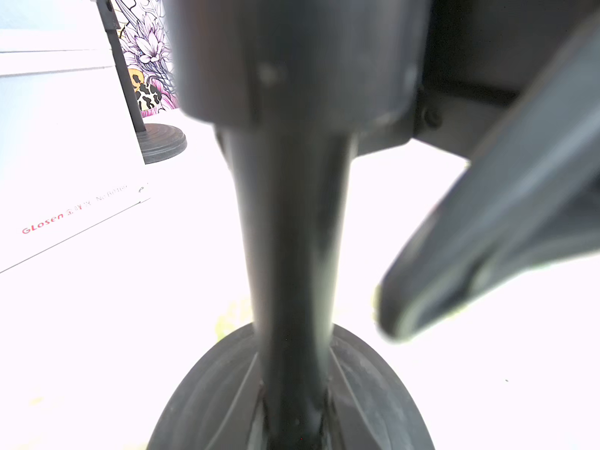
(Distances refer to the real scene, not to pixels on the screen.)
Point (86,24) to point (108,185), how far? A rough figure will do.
roughly 11 cm
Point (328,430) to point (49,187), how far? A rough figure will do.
roughly 23 cm
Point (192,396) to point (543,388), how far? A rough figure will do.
roughly 17 cm
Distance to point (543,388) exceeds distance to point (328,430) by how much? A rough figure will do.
My estimate is 6 cm.
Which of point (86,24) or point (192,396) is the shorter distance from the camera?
That's point (192,396).
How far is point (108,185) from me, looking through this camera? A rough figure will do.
It's roughly 21 cm from the lens.
